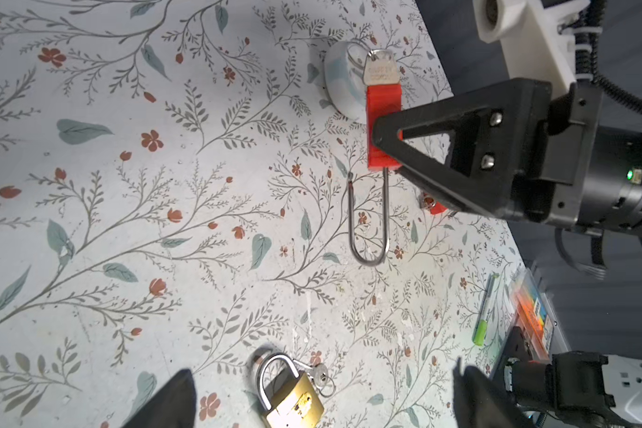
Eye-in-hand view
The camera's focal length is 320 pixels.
**If the two were slid sideways, each keeping its distance from the camera, until they overlapped in the picture, which of the red lock @ (384, 104) or the shackle @ (385, 210) would be on top?**
The red lock

**Suppose both were swapped for identical balls at the same spots. Which ball would appear tinier, the shackle @ (385, 210) or the red lock @ (384, 104)?**
The shackle

